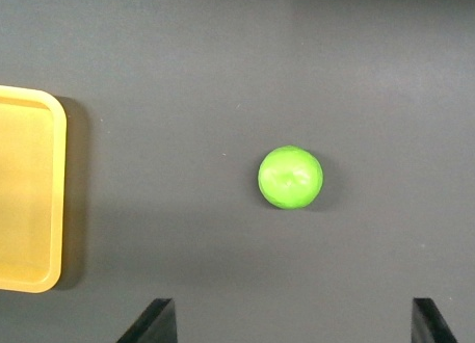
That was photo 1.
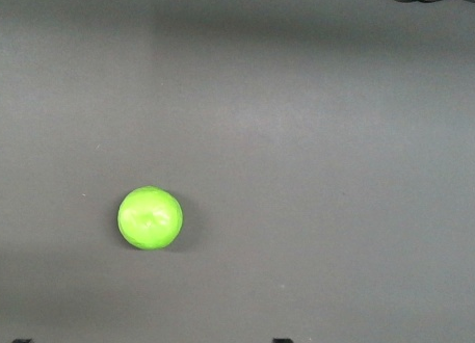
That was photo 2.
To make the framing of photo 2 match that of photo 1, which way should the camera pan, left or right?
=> Left.
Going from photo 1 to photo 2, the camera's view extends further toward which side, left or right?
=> Right.
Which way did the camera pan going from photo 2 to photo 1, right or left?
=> Left.
